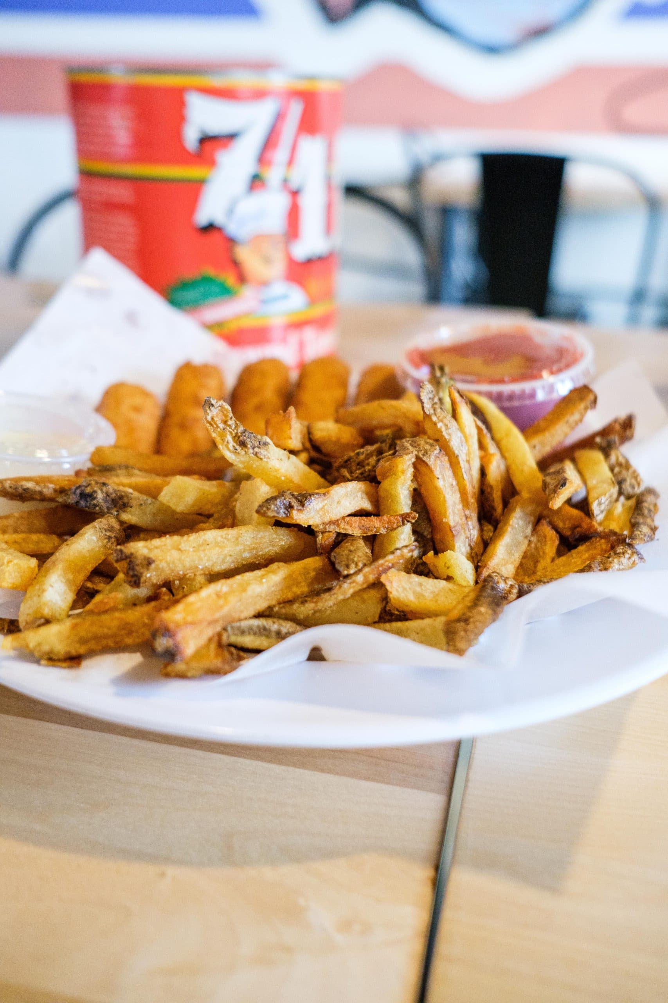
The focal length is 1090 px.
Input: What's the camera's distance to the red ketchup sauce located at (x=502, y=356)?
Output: about 48.4 centimeters
